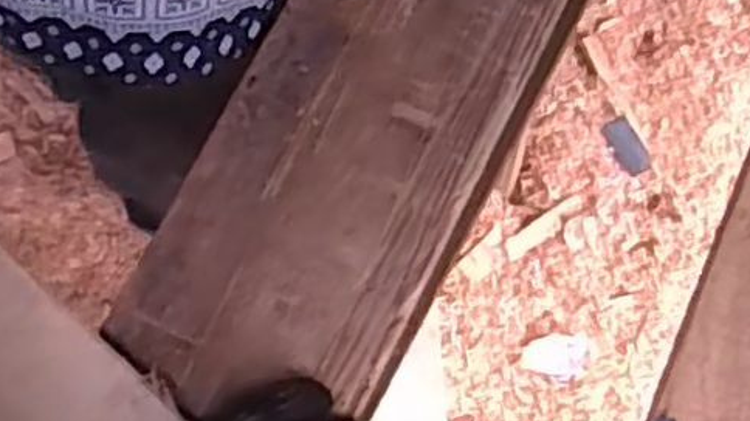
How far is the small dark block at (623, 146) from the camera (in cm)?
134.9
